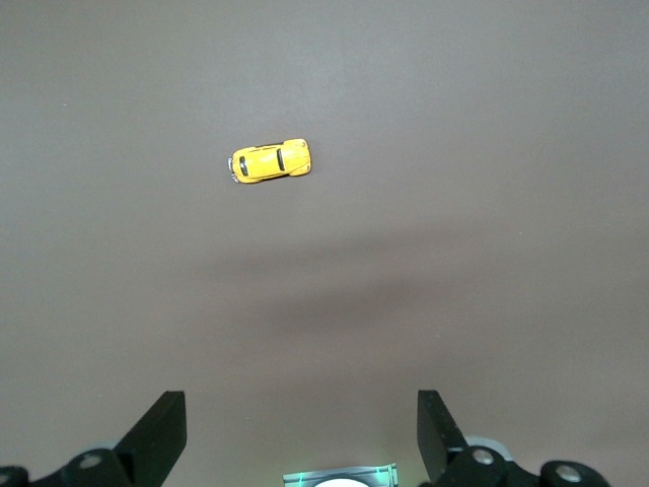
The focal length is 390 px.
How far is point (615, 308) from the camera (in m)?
0.597
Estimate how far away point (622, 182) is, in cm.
55.0
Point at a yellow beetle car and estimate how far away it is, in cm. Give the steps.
Position in the image: (254, 164)
Edges: (229, 170), (309, 154)
Span in pixels = sqrt((309 - 229)^2 + (170 - 154)^2) = 82 px
Real span: about 11.1 cm
Depth = focal length * real span / span in pixels = 390 * 11.1 / 82 = 52.8 cm
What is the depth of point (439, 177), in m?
0.547
